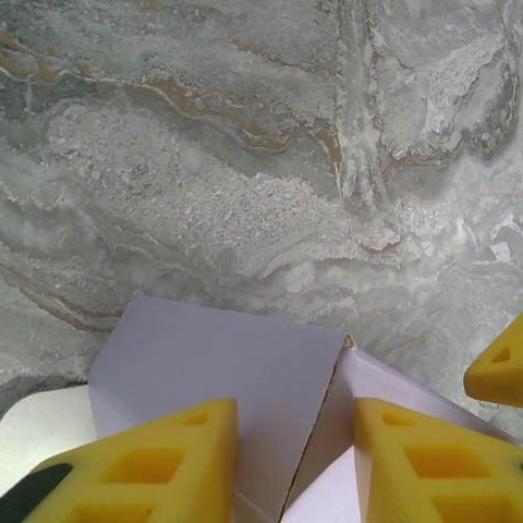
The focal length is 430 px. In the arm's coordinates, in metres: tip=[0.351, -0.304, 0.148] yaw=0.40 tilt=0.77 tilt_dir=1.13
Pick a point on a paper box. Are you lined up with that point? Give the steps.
Paper box: at (171, 356)
Spot straight below the gripper: (293, 423)
Gap right in the image ≈ -0.005 m
Gap up in the image ≈ 0.005 m
Image right, in the arm's axes = (cos(yaw), sin(yaw)) = (cos(0.40), sin(0.40)) = (0.921, 0.389)
Image up, in the arm's axes = (-sin(yaw), cos(yaw)) = (-0.389, 0.921)
Move = gap right × image right + gap up × image up = -0.005 × (0.921, 0.389) + 0.005 × (-0.389, 0.921) = (-0.007, 0.003) m
New position = tip + move = (0.351, -0.304) + (-0.007, 0.003) = (0.344, -0.301) m
Distance to move = √((-0.007)² + 0.003²) = 0.008 m
Lined up (within 0.02 m)? 0.008 < 0.02, so yes
